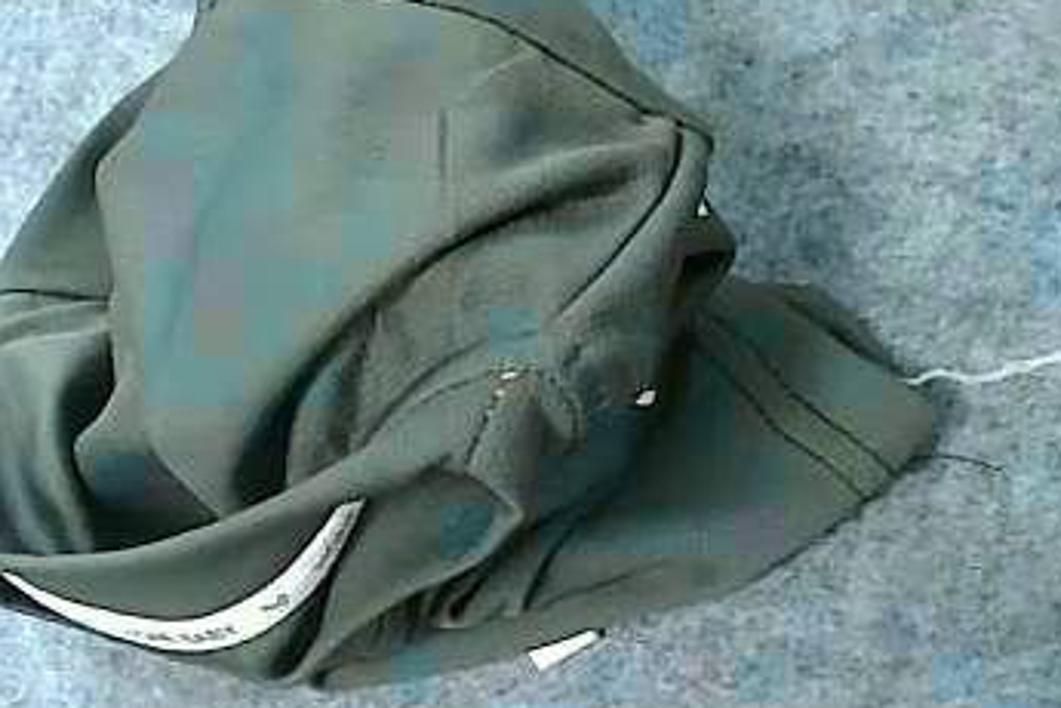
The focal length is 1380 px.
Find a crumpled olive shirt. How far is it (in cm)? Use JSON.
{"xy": [382, 278], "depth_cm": 20.2}
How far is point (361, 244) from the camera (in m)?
0.205
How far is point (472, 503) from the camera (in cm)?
20.3
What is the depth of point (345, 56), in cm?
21.3
